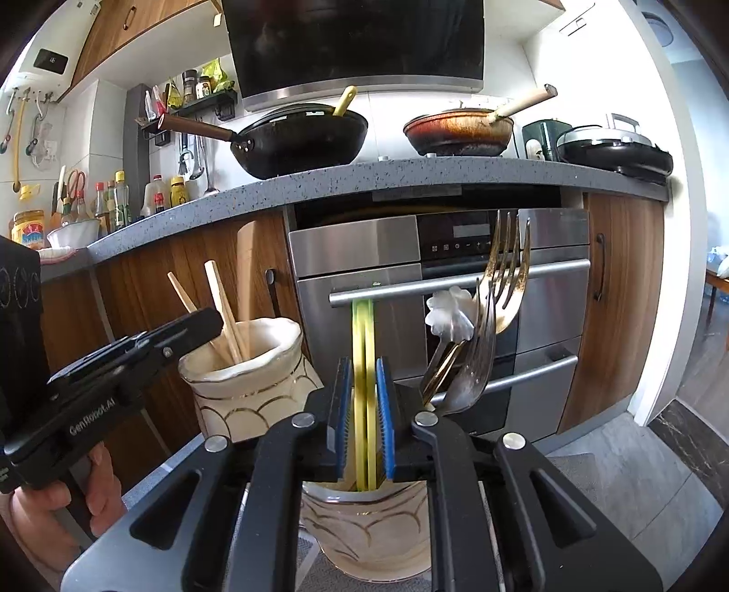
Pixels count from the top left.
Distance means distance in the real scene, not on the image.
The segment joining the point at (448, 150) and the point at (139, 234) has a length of 718 mm.
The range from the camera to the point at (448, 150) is 626 mm.
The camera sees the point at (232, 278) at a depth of 431 mm.
